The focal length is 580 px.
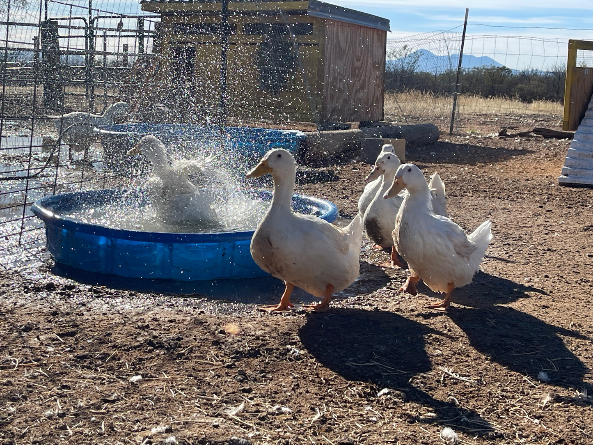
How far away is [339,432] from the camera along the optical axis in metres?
2.44

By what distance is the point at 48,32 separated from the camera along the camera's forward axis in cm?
959

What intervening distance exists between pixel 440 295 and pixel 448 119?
1397cm

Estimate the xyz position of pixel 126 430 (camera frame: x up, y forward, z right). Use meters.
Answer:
(-0.86, 2.37, -0.70)

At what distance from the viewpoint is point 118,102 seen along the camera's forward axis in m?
11.0

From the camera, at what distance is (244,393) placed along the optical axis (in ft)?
9.00

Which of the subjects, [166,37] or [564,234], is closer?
[564,234]

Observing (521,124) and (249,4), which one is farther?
(521,124)

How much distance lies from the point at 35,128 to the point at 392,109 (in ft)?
38.6

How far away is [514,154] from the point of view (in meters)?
12.5

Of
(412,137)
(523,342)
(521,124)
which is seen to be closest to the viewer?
(523,342)

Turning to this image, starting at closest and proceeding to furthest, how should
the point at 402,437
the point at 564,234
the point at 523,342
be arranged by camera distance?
the point at 402,437 → the point at 523,342 → the point at 564,234

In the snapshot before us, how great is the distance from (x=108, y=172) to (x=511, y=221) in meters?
5.67

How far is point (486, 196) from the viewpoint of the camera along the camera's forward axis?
8156 millimetres

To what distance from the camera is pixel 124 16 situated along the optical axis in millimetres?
8508

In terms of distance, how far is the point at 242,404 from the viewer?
261 centimetres

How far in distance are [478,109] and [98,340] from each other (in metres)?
22.0

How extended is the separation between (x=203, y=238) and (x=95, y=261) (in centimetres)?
98

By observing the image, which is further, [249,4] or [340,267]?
[249,4]

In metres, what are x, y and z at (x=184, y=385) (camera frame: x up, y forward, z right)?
(-0.79, 2.79, -0.54)

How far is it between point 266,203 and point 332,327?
295 cm

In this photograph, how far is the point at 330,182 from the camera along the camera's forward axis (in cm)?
888

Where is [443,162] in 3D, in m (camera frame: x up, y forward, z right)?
(1.16, 11.23, 2.87)
